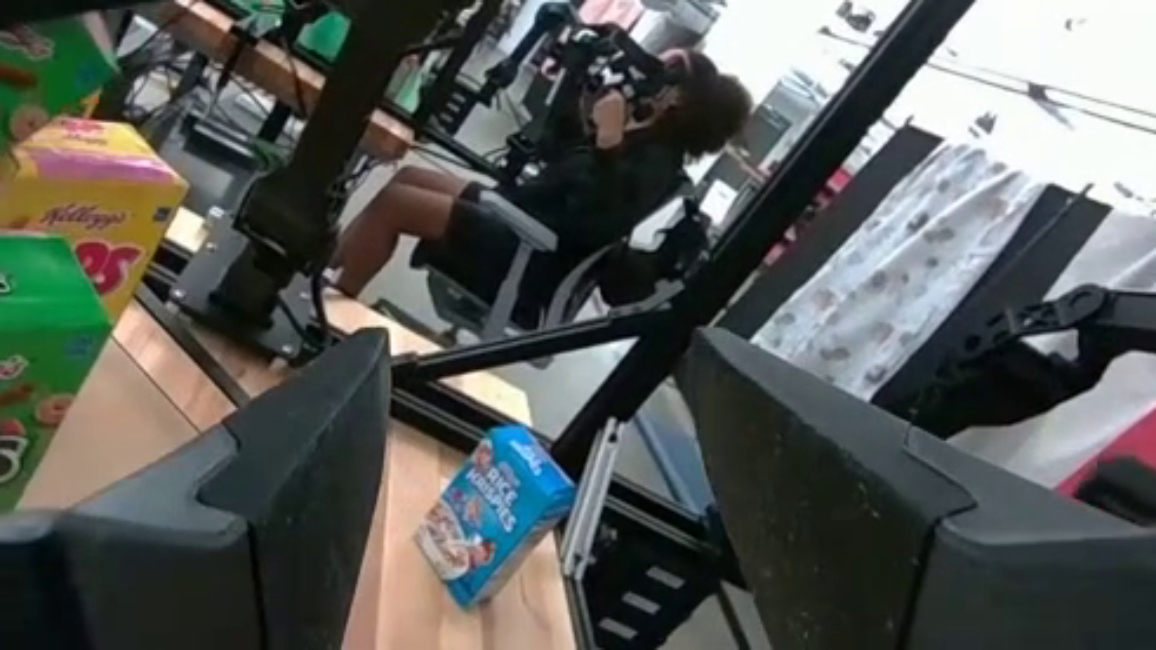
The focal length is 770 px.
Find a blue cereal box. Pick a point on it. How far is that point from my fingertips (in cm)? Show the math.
Where the fingertips would meet: pixel (551, 366), depth ≈ 11.0 cm
Blue cereal box: pixel (509, 495), depth ≈ 57.5 cm
Forward = object depth - fingertip depth = 57.5 - 11.0 = 46.5 cm
Right of the fingertips ≈ 1.2 cm
Down from the fingertips ≈ 18.0 cm
Total distance = √(forward² + right² + down²) = √(46.5² + 1.2² + 18.0²) = 49.9 cm
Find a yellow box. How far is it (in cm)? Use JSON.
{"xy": [81, 187], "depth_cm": 25.6}
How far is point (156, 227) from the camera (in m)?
0.292
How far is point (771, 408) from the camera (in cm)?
8.2
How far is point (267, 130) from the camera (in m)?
2.558
